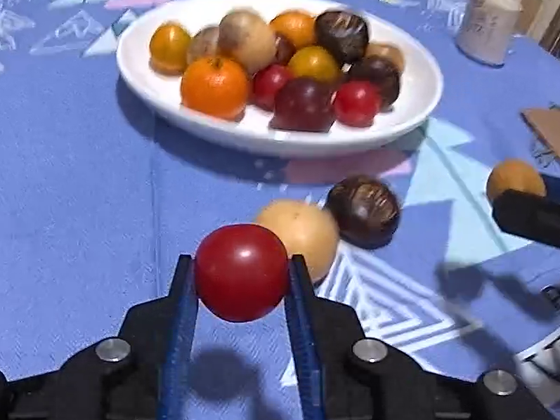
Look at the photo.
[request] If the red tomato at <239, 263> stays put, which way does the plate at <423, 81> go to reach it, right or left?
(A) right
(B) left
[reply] (B)
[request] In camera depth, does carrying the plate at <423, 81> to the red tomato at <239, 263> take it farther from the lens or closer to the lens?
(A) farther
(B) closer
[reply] (B)
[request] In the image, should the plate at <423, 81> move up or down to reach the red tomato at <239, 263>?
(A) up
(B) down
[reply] (B)
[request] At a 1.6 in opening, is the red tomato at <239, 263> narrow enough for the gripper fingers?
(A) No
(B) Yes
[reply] (B)
